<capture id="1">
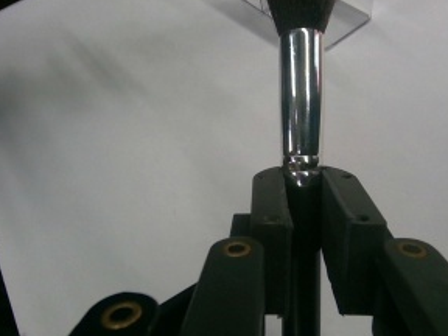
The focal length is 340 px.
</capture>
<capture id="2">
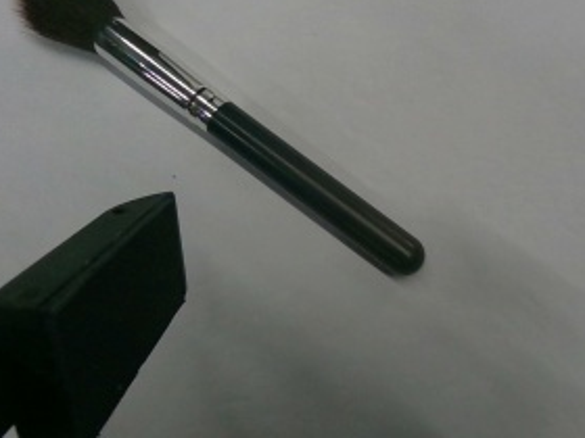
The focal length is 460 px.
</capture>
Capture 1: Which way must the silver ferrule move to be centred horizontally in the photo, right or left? left
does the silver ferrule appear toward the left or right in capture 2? left
